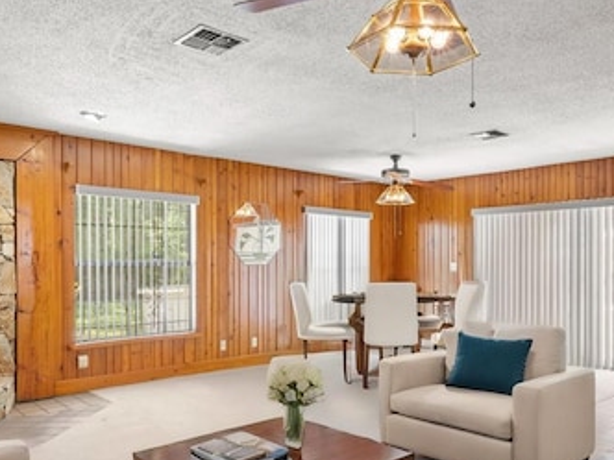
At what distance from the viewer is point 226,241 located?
661 centimetres

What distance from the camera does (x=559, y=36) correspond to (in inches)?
119

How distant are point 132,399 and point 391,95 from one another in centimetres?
343

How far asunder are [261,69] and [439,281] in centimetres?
539

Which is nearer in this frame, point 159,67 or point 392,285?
point 159,67

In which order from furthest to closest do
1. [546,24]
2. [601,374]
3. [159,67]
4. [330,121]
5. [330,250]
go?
1. [330,250]
2. [601,374]
3. [330,121]
4. [159,67]
5. [546,24]

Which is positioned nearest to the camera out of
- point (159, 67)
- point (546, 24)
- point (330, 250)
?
point (546, 24)

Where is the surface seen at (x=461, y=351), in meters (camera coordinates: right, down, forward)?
(0.99, 0.79, 3.55)

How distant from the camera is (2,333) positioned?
4960 millimetres

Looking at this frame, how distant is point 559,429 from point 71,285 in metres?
4.41

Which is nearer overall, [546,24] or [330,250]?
[546,24]

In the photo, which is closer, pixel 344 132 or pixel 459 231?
pixel 344 132

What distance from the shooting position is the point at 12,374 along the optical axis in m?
4.97

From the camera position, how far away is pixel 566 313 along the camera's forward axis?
22.2ft

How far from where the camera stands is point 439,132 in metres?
5.26

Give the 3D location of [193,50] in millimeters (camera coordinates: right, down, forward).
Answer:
(-634, -1004, 3283)

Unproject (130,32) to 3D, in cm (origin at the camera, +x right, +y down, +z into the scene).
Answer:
(-91, -102, 304)

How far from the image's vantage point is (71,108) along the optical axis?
4.47 m

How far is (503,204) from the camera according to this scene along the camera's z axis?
738 centimetres

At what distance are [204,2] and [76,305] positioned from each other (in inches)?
148

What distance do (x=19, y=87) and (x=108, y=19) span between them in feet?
4.81

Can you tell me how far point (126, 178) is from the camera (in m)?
5.86

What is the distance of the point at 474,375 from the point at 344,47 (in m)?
2.11
